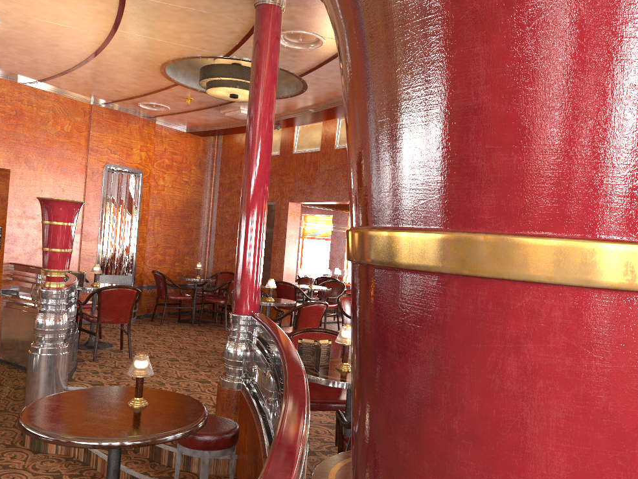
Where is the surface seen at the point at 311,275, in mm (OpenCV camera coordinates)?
(-115, 574, 9239)

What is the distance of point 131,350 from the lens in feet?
20.7

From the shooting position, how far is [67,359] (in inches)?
194

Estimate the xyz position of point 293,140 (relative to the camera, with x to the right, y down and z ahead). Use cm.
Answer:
(-42, -160, 930)

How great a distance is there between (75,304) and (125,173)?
3677 millimetres

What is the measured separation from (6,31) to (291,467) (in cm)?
564

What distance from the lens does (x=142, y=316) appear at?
9292 millimetres

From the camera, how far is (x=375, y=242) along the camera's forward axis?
326 millimetres

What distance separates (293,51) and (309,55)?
16cm

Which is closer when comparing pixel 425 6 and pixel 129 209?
pixel 425 6

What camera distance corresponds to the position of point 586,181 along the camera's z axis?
10.0 inches

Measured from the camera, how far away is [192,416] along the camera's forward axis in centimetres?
269

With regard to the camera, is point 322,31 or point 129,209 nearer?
point 322,31

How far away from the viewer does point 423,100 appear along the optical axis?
0.29 metres

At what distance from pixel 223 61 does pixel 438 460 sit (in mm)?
6644

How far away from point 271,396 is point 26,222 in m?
5.51

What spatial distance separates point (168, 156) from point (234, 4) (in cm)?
548

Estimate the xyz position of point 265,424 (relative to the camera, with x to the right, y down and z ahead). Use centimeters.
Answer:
(-31, 105, 325)

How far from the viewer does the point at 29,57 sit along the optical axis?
20.6 feet

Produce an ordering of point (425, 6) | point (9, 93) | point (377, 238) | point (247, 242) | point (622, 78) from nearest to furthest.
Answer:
point (622, 78)
point (425, 6)
point (377, 238)
point (247, 242)
point (9, 93)

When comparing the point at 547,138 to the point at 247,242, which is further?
the point at 247,242

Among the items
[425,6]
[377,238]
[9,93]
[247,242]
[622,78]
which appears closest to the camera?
[622,78]

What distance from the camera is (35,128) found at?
296 inches
